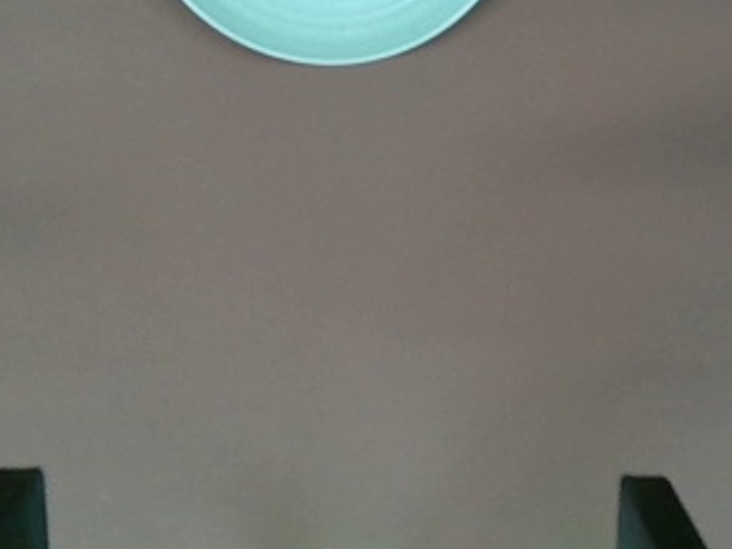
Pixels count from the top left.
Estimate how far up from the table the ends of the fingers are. about 38.1 centimetres
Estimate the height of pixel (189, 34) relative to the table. about 0.0 centimetres
